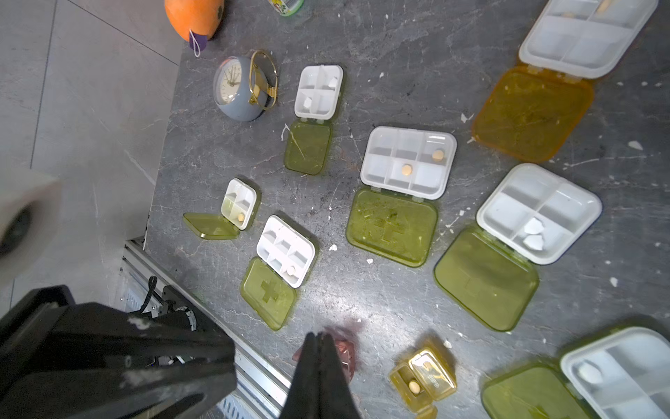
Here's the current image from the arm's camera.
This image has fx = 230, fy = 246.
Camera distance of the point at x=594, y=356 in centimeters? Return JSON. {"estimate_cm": 19.0}
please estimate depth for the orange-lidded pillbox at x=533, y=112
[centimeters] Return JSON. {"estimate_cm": 21.9}
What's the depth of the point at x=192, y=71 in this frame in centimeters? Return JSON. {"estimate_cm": 48.6}
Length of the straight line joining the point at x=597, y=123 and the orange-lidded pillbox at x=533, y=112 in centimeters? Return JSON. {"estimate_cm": 4.6}
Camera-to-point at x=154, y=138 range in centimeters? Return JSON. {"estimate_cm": 59.4}
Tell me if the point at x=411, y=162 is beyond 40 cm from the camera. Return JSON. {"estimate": false}
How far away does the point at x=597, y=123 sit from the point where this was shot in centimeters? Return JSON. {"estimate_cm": 20.2}
